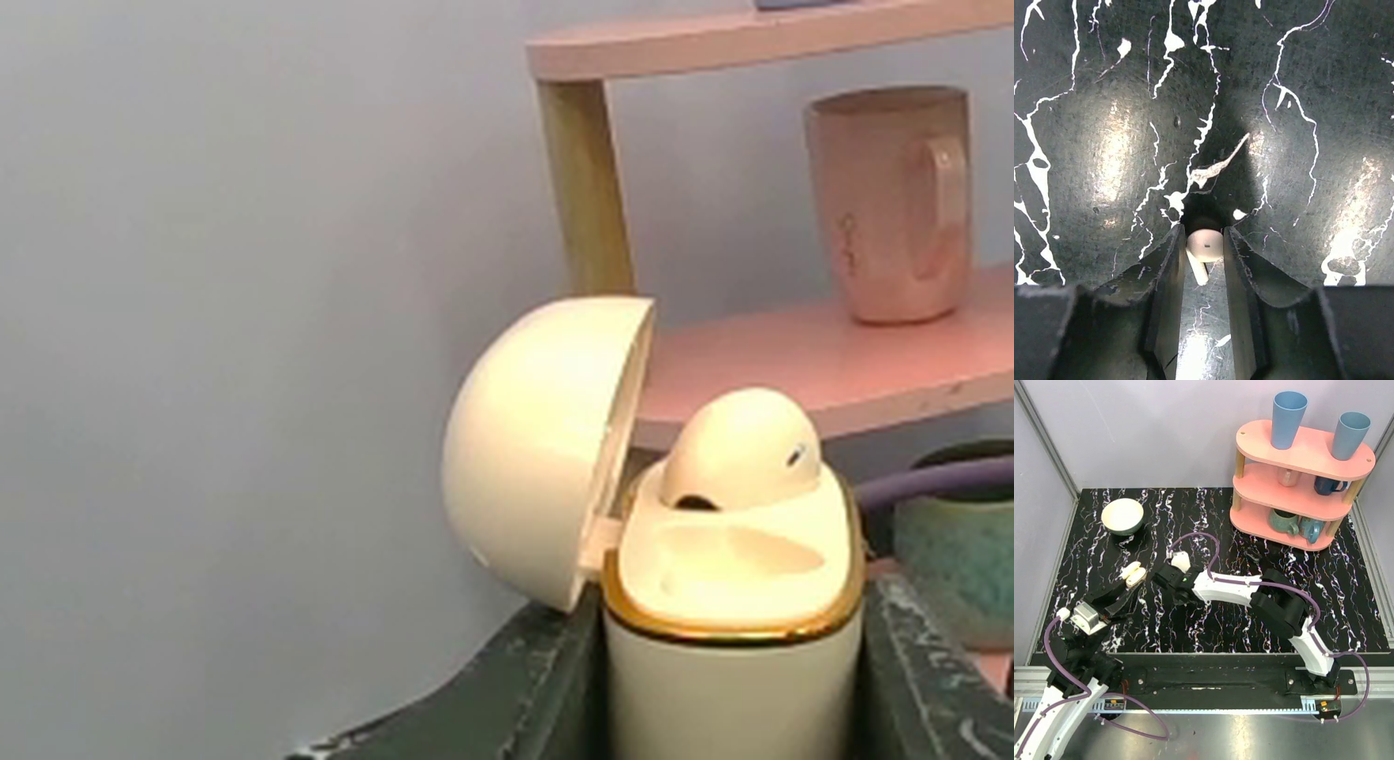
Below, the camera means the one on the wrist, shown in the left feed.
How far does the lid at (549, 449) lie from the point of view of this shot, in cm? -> 12.4 cm
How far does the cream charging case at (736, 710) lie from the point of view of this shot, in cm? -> 11.4 cm
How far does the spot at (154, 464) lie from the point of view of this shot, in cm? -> 75.8 cm
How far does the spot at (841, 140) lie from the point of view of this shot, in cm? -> 69.5 cm
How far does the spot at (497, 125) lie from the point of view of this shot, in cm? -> 81.0 cm
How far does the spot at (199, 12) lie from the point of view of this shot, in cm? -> 72.5 cm
